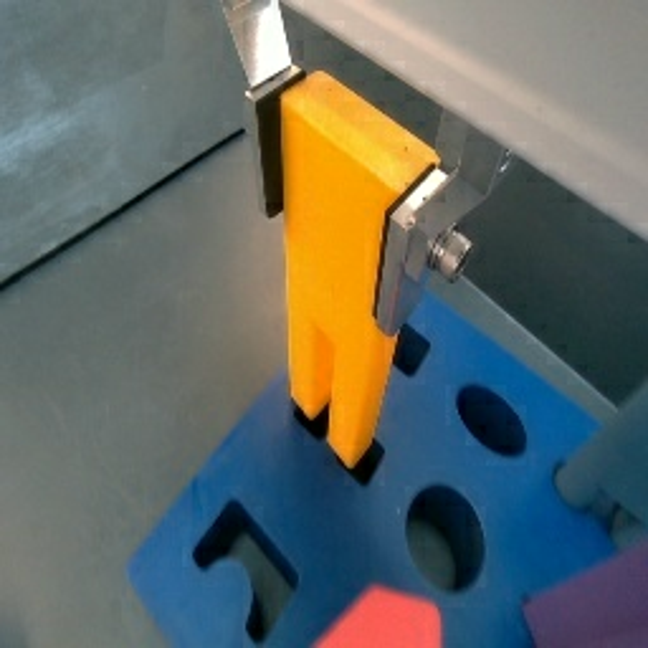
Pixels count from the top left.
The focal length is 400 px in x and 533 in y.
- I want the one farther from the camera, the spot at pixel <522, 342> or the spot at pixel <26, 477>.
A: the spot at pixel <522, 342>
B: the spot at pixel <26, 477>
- A
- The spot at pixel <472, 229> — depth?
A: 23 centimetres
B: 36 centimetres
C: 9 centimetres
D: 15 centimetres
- B
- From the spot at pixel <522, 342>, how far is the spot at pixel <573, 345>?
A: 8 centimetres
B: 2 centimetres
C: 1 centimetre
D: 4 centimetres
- D
